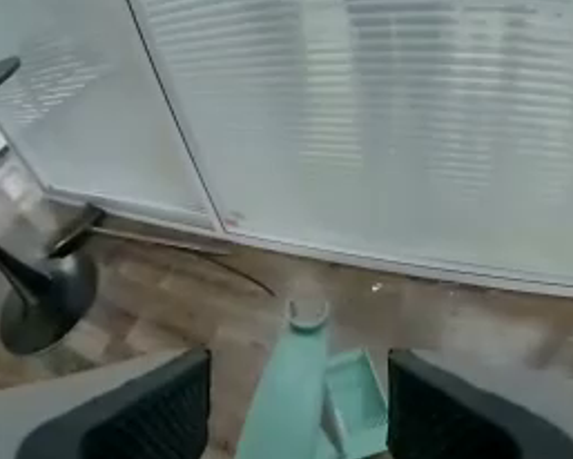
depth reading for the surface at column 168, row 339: 0.929 m
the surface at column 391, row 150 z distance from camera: 0.684 m
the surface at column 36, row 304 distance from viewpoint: 1.050 m
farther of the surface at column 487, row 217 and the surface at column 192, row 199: The surface at column 192, row 199
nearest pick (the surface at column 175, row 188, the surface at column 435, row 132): The surface at column 435, row 132
